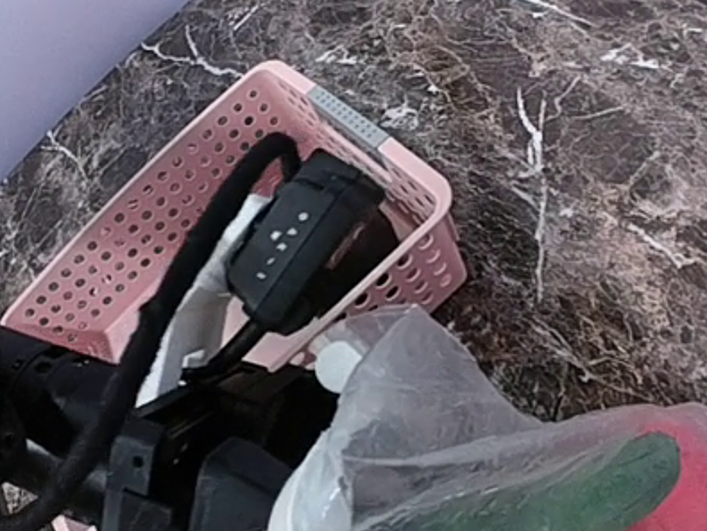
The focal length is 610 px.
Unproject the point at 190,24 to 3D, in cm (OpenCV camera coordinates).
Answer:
(-18.7, -28.8, 67.0)

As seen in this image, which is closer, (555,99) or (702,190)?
(702,190)

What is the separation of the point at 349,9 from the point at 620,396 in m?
0.427

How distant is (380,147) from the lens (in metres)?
0.339

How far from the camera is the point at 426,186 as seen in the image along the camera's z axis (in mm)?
314

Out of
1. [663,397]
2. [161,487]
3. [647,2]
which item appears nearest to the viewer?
[161,487]

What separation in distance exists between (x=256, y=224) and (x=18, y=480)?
0.119 metres

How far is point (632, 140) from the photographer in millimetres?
375

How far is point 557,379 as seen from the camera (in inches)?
12.76

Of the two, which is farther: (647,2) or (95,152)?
(95,152)

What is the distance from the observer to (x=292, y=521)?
92 millimetres

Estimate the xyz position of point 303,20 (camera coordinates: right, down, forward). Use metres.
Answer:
(-0.047, -0.245, 0.578)

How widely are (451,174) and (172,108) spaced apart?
0.321 metres

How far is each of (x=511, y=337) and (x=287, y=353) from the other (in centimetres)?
13.4

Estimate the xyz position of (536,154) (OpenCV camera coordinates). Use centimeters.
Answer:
(12.3, -7.5, 39.8)

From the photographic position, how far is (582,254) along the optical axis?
0.353 m

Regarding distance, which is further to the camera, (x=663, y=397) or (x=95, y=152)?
(x=95, y=152)

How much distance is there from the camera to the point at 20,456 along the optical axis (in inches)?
6.82

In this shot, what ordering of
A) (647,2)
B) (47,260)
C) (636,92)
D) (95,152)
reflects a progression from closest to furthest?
(636,92) < (647,2) < (47,260) < (95,152)

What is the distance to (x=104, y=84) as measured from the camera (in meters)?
0.687

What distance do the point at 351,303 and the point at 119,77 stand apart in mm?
528

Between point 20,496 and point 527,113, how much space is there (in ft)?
1.643

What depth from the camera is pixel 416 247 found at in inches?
12.20
